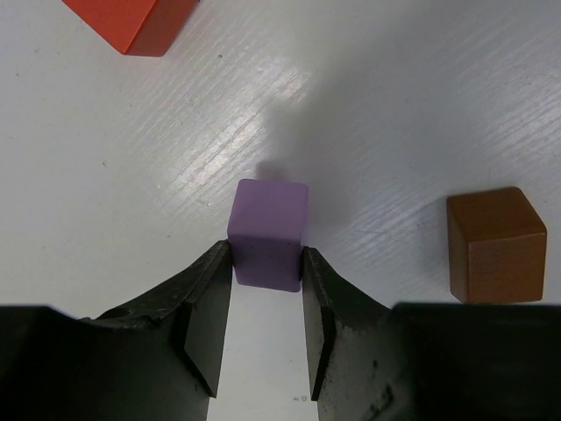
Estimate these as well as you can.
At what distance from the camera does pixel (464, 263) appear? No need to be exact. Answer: Approximately 6 inches.
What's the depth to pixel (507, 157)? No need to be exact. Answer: Approximately 6 inches.
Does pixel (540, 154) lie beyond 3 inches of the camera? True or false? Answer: True.
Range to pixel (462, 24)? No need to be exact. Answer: Approximately 5 inches.
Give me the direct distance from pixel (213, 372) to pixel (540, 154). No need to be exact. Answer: Approximately 6 inches.
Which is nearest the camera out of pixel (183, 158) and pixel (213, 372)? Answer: Pixel (213, 372).
